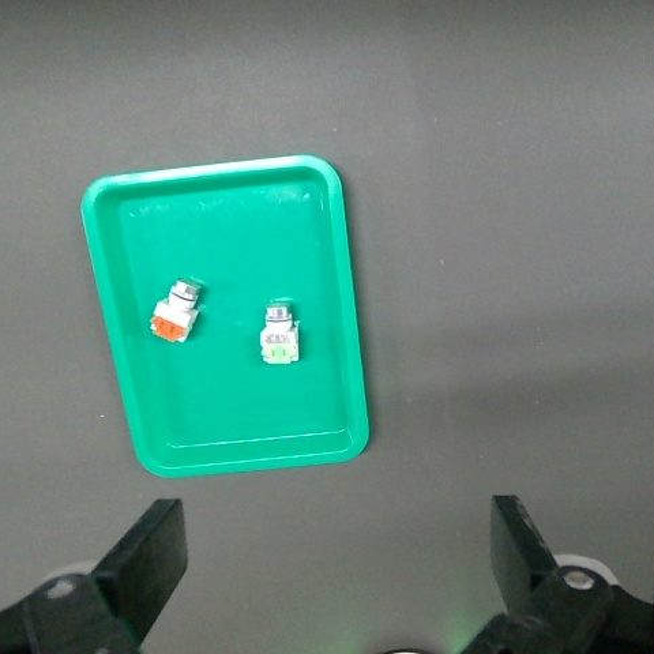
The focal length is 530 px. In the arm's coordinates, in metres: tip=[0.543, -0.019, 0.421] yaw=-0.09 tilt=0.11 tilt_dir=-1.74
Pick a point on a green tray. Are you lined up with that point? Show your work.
Green tray: at (252, 230)
Going straight down, the gripper lands at: (367, 311)
Offset right in the picture ≈ -0.120 m
Offset up in the picture ≈ 0.091 m
Picture right, in the arm's axes = (cos(yaw), sin(yaw)) = (cos(-0.09), sin(-0.09)) = (0.996, -0.090)
Picture up, in the arm's axes = (-sin(yaw), cos(yaw)) = (0.090, 0.996)
Move = offset right * picture right + offset up * picture up = -0.120 * (0.996, -0.090) + 0.091 * (0.090, 0.996) = (-0.111, 0.101) m
New position = tip + move = (0.543, -0.019) + (-0.111, 0.101) = (0.432, 0.082) m
Length of the move = sqrt((-0.111)^2 + 0.101^2) = 0.150 m
Lined up (within 0.02 m)? 0.150 >= 0.02, so no
